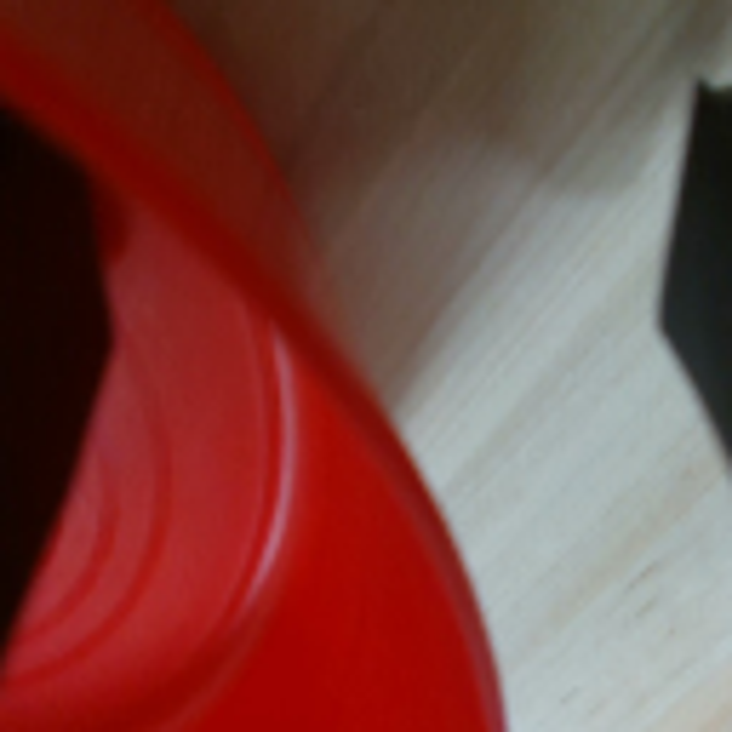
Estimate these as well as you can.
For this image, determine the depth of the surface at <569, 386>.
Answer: about 104 mm
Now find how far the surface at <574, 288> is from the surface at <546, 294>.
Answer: about 4 mm
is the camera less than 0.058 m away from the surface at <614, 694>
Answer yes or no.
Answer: no
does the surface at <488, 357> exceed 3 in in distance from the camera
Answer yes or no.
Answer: yes
